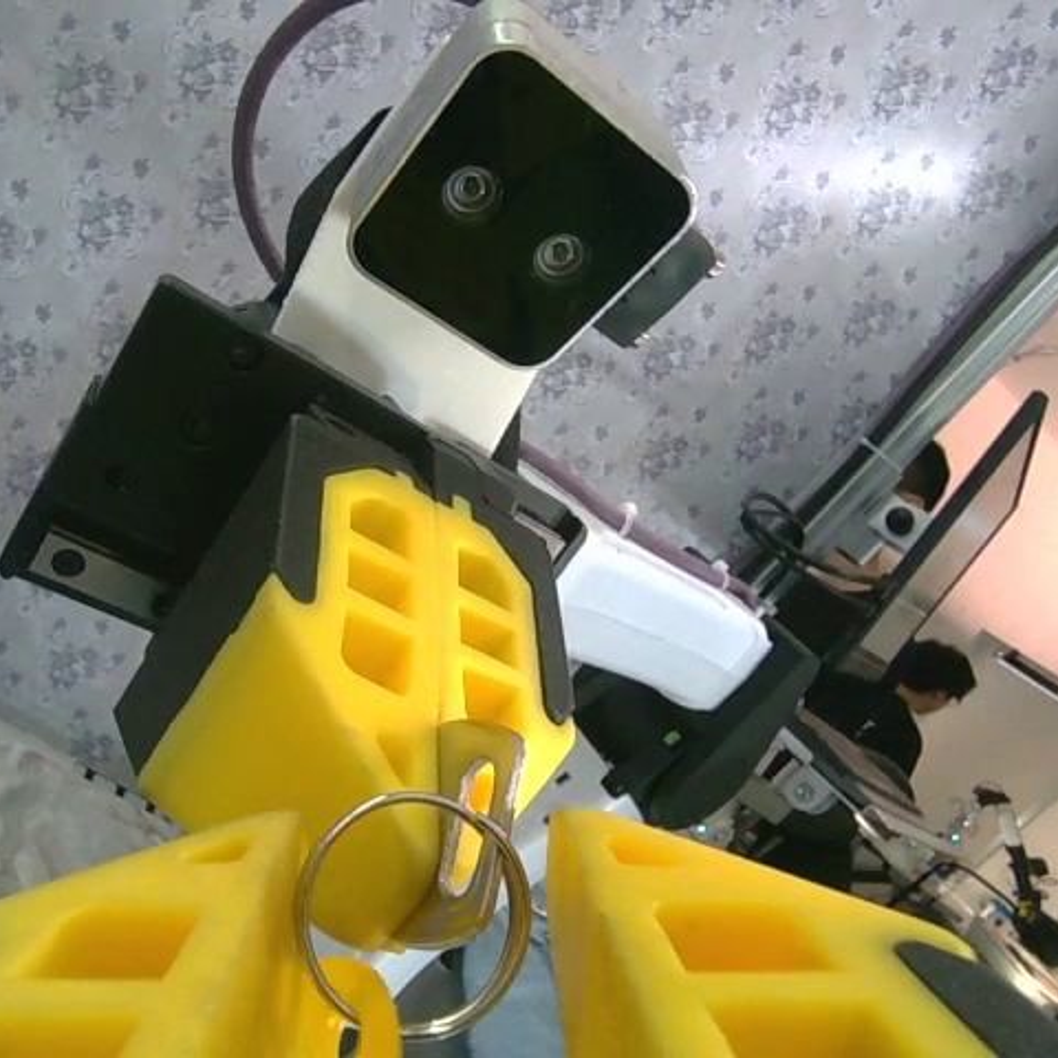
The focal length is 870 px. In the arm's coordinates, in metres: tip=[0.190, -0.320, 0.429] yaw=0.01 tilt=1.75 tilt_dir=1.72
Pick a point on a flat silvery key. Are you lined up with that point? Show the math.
Flat silvery key: at (477, 818)
Where the gripper would land if it went straight down: (428, 855)
Gap right in the picture ≈ 0.001 m
Gap up in the picture ≈ 0.000 m
Picture right, in the arm's axes = (cos(yaw), sin(yaw)) = (cos(0.01), sin(0.01)) = (1.000, 0.010)
Picture up, in the arm's axes = (-sin(yaw), cos(yaw)) = (-0.010, 1.000)
Move = gap right × picture right + gap up × picture up = 0.001 × (1.000, 0.010) + 0.000 × (-0.010, 1.000) = (0.001, 0.000) m
Target = tip + move = (0.190, -0.320) + (0.001, 0.000) = (0.191, -0.320) m
Length of the move = √(0.001² + 0.000²) = 0.001 m
Lined up (within 0.02 m)? 0.001 < 0.02, so yes
